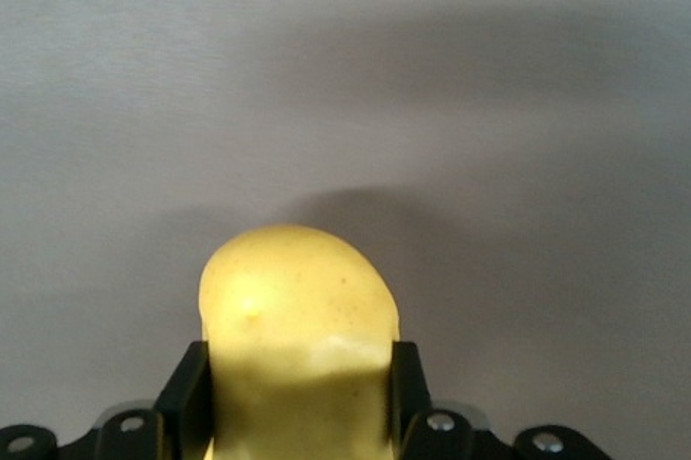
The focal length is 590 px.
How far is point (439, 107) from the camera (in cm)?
19.3
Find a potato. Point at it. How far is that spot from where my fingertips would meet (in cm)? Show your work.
Where the fingertips would meet: pixel (303, 398), depth ≈ 16.4 cm
Potato: pixel (293, 324), depth ≈ 13.9 cm
Forward = object depth - fingertip depth = 13.9 - 16.4 = -2.5 cm
Right of the fingertips ≈ -0.1 cm
Down from the fingertips ≈ -2.7 cm
Straight-line distance = √(forward² + right² + down²) = √((-2.5)² + (-0.1)² + (-2.7)²) = 3.7 cm
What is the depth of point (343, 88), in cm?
19.2
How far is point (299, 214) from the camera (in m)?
0.201
